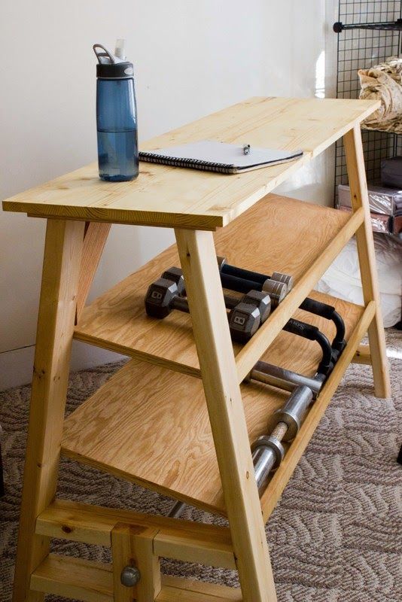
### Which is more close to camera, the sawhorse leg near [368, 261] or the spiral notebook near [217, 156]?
That's the spiral notebook.

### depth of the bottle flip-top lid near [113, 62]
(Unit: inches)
77.3 inches from the camera.

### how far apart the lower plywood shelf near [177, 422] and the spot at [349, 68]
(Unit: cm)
165.7 centimeters

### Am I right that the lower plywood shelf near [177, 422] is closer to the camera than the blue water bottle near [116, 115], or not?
nope

